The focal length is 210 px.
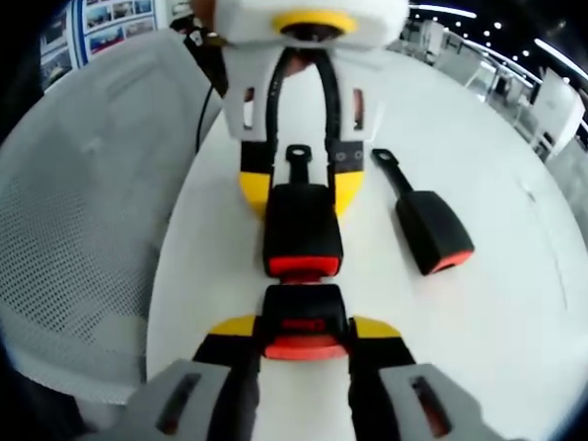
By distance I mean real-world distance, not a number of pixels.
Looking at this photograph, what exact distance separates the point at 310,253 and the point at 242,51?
124 mm

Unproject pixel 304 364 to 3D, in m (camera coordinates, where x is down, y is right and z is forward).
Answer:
(0.090, 0.006, 0.109)

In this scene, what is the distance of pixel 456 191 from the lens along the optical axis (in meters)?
0.20

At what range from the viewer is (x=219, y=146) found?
233 mm

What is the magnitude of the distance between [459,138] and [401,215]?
0.974 feet

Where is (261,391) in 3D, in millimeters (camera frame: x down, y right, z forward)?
(107, -21, 98)

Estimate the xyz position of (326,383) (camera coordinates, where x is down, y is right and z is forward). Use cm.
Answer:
(10.2, 2.0, 10.1)

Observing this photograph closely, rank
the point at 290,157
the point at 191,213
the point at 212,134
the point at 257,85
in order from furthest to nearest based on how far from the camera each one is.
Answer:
1. the point at 212,134
2. the point at 290,157
3. the point at 191,213
4. the point at 257,85

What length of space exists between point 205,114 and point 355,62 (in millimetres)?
267

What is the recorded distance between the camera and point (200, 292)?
135 mm

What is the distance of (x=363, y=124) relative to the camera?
11.7 centimetres

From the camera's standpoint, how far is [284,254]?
121mm

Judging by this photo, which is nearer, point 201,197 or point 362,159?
point 362,159

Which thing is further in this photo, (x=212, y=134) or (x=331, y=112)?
(x=212, y=134)

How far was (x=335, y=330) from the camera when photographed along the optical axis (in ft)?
0.33

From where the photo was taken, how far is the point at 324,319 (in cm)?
10.4

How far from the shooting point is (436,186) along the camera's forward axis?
0.658ft

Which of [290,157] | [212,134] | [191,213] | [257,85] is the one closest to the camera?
[257,85]

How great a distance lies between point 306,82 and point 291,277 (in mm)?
410

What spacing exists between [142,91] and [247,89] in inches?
7.18

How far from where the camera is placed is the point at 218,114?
28.6 cm

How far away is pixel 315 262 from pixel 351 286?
0.04 meters
